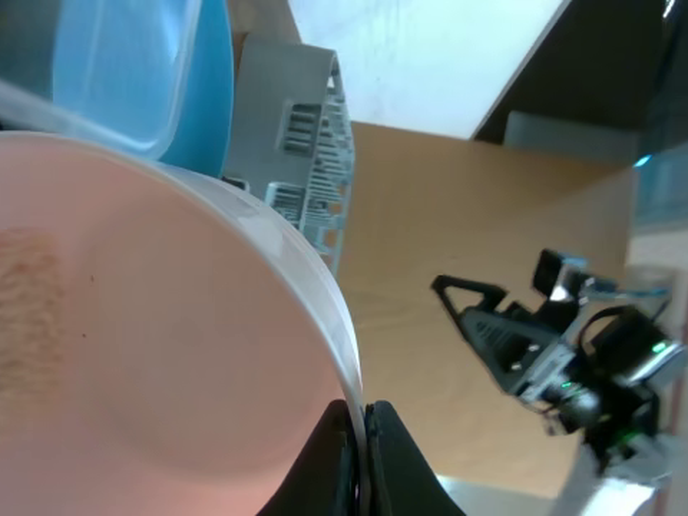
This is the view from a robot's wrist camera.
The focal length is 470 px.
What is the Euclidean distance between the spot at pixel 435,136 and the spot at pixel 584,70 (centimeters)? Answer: roughly 38.9 centimeters
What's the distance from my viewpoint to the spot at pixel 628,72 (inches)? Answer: roughly 31.6 inches
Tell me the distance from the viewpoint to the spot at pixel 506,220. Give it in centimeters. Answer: roughly 111.0 centimeters
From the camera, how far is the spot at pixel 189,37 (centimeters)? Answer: roughly 34.0 centimeters
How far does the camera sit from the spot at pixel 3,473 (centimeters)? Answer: roughly 12.4 centimeters
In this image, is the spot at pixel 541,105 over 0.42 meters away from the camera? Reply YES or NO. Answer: YES
